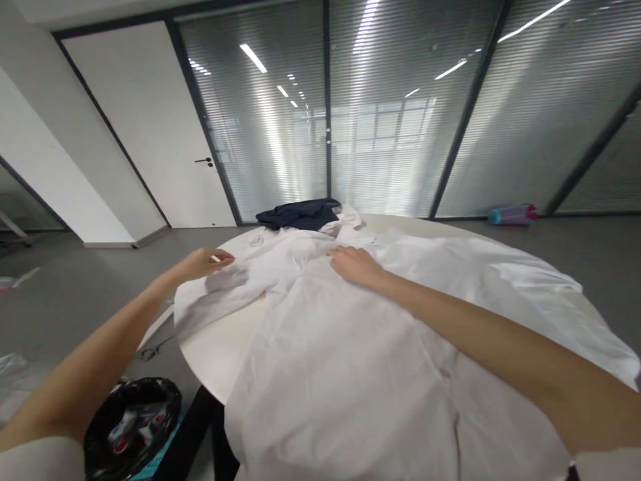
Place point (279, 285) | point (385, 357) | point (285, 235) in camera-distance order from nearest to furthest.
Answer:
1. point (385, 357)
2. point (279, 285)
3. point (285, 235)

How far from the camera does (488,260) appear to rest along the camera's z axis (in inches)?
19.78

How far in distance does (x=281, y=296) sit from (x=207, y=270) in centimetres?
15.6

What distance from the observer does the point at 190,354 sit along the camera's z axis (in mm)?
304

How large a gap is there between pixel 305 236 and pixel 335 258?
0.136 m

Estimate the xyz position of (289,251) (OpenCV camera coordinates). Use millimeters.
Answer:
(-75, 35, 494)

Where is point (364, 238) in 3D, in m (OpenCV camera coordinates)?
(0.120, -0.006, 0.610)

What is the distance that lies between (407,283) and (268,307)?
24.9cm

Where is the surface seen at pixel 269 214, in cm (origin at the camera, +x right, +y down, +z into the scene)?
(-16.4, -10.8, 66.0)

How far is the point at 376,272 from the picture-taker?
395 mm

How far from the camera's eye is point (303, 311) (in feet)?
1.218

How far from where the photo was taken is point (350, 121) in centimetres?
602.8

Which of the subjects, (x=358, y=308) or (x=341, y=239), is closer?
(x=358, y=308)

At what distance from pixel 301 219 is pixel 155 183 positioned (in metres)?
2.432

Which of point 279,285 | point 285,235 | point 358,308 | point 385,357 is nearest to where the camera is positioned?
point 385,357

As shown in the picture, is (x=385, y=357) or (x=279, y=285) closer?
(x=385, y=357)

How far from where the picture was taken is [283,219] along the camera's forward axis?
22.59 inches

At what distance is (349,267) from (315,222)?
0.696ft

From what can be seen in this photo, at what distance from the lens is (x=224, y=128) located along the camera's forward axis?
1.807m

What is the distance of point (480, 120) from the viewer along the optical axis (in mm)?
1936

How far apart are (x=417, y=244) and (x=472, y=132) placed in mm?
2105

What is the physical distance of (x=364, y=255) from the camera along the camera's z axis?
433mm
